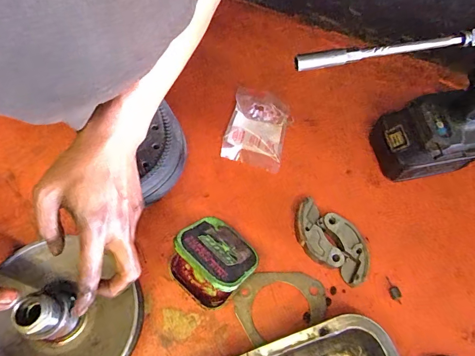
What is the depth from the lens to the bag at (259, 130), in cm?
47.8
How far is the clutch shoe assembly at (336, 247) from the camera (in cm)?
42.3
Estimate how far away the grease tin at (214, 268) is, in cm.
38.4
